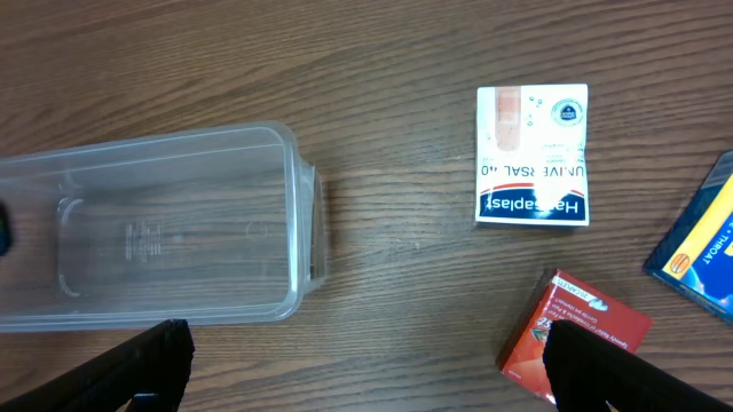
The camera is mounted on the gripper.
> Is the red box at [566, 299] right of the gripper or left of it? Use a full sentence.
Relative to my fingers, the red box at [566, 299] is on my right.
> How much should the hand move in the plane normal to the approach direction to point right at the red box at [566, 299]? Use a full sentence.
The alignment correction needed for the red box at [566, 299] in the gripper's own frame is 14.4 cm right and 9.9 cm down.
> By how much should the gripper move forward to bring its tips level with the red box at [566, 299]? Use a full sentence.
The forward distance from the fingertips along the gripper's axis to the red box at [566, 299] is 14.0 cm.
